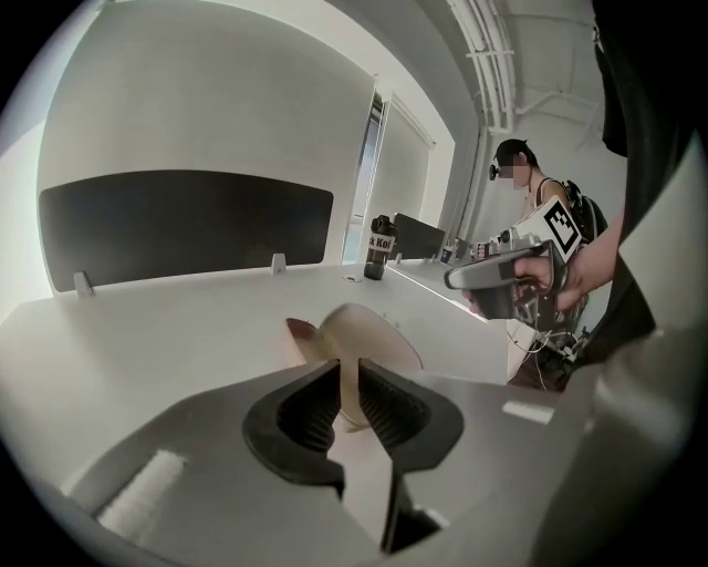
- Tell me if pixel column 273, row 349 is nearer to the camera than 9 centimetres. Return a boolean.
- false
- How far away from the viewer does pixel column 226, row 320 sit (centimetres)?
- Roughly 24.9 centimetres from the viewpoint.
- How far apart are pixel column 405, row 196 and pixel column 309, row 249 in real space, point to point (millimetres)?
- Best guess: 978 millimetres.
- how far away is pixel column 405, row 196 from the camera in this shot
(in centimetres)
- Looks like 113.9 centimetres.
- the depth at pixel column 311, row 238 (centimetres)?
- Approximately 50.4 centimetres.
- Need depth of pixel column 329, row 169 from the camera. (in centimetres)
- Depth: 63.7 centimetres.
